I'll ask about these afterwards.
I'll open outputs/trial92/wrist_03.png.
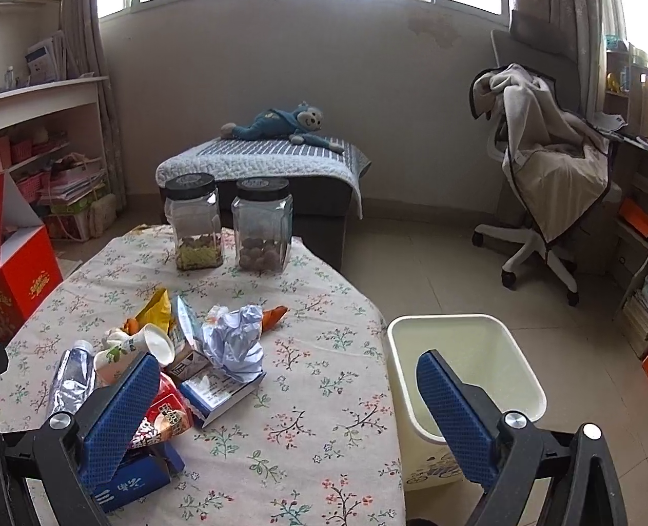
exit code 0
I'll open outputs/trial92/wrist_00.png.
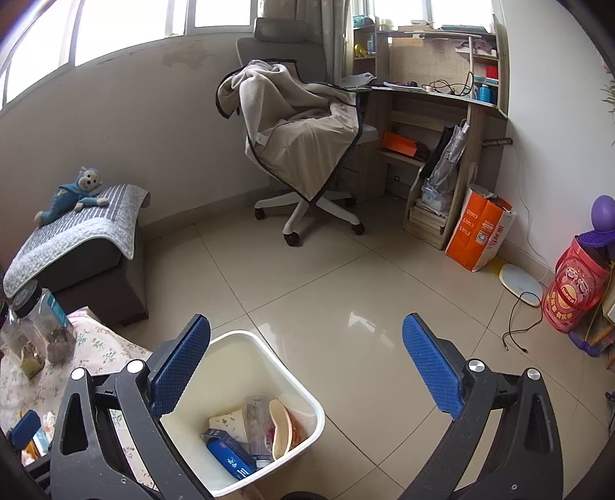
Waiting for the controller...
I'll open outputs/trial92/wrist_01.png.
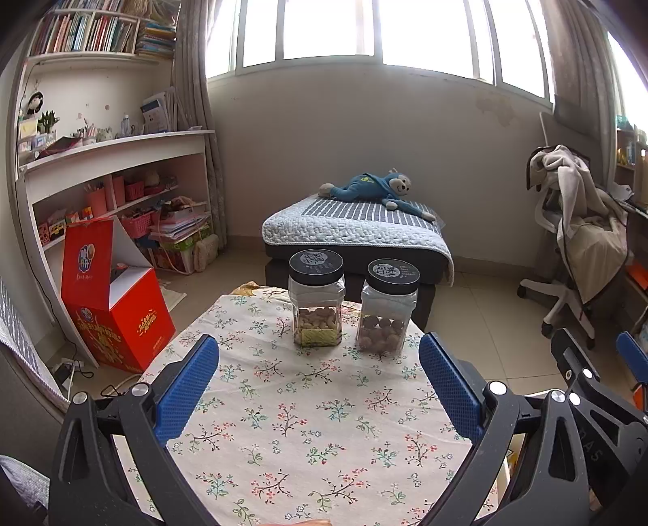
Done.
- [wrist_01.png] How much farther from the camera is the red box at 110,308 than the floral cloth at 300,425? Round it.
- The red box at 110,308 sits 7 inches further back.
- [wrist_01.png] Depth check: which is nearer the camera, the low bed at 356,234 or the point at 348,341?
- The point at 348,341 is closer.
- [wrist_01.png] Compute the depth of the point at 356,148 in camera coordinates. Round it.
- Roughly 43 inches.
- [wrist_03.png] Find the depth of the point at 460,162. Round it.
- Roughly 53 inches from the viewpoint.
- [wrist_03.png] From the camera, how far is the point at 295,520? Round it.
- Looks like 9 inches.
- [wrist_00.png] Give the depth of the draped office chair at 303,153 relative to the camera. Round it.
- The depth is 29 inches.
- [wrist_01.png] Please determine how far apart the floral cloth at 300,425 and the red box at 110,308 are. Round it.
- It's about 23 inches.
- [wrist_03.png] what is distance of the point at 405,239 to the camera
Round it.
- The depth is 51 inches.
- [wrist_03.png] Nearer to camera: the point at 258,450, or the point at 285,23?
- the point at 258,450
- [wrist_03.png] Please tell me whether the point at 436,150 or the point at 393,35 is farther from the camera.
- That would be the point at 436,150.
